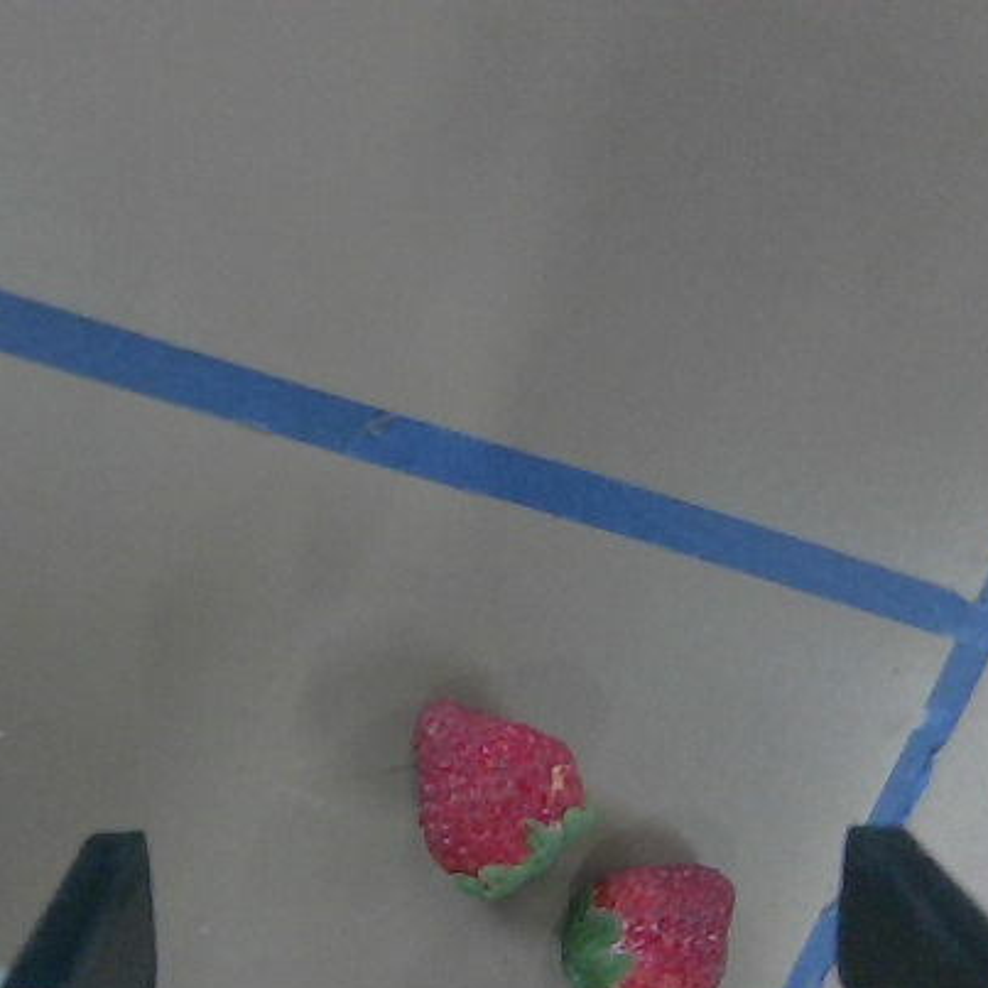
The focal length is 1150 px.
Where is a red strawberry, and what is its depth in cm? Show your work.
Pixel: (501, 807)
Opposite edges: (419, 722), (554, 857)
Apparent size = √((554 − 419)² + (857 − 722)²) = 191 px
True size ≈ 3.5 cm
Distance from the camera = focal length × true size ÷ apparent size = 1150 × 3.5 ÷ 191 = 21.1 cm
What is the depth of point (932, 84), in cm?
20.5
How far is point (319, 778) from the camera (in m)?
0.224
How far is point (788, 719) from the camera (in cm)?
24.0
